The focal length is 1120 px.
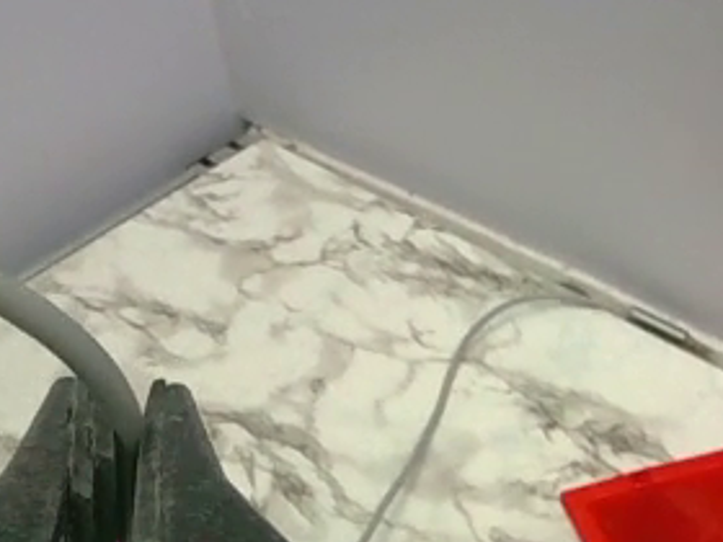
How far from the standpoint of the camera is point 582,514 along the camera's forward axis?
19.63 inches

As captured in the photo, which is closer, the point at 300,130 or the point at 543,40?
the point at 543,40

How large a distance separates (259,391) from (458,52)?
24.5cm

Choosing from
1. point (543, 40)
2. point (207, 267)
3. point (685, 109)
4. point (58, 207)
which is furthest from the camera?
point (58, 207)

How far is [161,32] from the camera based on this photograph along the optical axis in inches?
34.92

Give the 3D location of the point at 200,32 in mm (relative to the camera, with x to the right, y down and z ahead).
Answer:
(-135, -197, 914)

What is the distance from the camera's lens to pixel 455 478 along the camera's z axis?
24.40 inches

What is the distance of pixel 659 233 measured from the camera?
0.673 metres

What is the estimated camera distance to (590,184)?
2.282 feet

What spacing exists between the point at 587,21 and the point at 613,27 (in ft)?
0.053

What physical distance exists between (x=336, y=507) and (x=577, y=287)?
0.217 meters

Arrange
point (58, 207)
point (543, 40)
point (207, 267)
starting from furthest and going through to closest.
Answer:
point (58, 207) → point (207, 267) → point (543, 40)

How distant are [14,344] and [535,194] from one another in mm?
364

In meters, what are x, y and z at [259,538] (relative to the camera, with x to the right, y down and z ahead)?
(-0.008, 0.022, 0.091)

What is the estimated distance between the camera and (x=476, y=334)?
0.704 m

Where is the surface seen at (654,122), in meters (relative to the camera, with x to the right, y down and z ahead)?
(0.152, -0.080, 0.631)

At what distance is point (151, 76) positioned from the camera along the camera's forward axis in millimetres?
897

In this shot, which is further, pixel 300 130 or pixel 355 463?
pixel 300 130

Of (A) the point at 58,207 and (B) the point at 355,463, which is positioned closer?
(B) the point at 355,463

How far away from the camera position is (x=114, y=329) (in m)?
0.756

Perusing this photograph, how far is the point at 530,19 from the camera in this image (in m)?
0.658

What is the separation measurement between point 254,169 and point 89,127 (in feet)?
0.446

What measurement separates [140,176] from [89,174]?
2.04 inches
